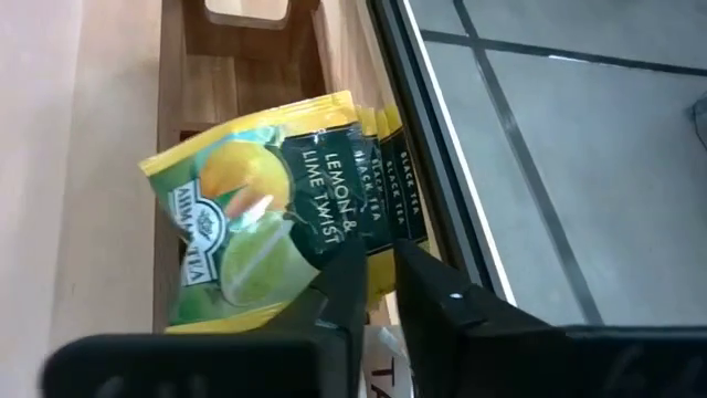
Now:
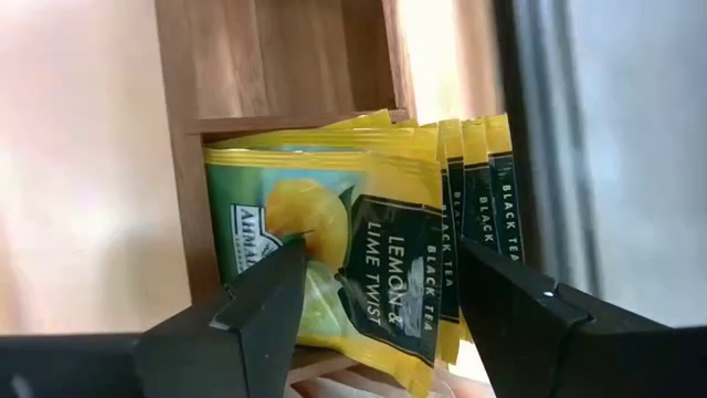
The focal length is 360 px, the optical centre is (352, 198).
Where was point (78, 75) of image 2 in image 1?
[39, 118]
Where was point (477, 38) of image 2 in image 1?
[375, 98]
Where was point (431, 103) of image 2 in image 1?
hidden
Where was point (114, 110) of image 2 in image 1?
[63, 141]
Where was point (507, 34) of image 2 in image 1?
[399, 94]
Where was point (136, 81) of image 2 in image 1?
[86, 122]
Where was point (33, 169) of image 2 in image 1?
out of view
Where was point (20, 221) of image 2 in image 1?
out of view
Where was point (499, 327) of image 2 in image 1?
on the gripper
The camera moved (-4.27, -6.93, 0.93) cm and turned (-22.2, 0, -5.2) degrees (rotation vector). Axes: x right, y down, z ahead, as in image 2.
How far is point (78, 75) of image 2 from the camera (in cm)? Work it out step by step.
Same point in image 1: (39, 118)
Lens distortion: small
Without the rotation = (39, 118) rotated by (22.2, 0, 5.2) degrees = (-9, -89)
Disparity in y = -89 - 75 = -164 px
Pixels from centre = -89 - 198 = -287 px
Depth = (focal length × move down - pixels from centre × move ahead) / disparity = (360 × (-6.93) - (-287) × 0.93) / (-164) = (-2494.8 - (-266.91)) / (-164) = -2227.89 / (-164) = 13.6 cm
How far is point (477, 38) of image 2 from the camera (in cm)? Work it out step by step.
Same point in image 1: (375, 98)
Lens distortion: small
Without the rotation = (375, 98) rotated by (22.2, 0, 5.2) degrees = (398, -77)
Disparity in y = -77 - 38 = -115 px
Pixels from centre = -77 - 198 = -275 px
Depth = (focal length × move down - pixels from centre × move ahead) / disparity = (360 × (-6.93) - (-275) × 0.93) / (-115) = (-2494.8 - (-255.75)) / (-115) = -2239.05 / (-115) = 19.5 cm
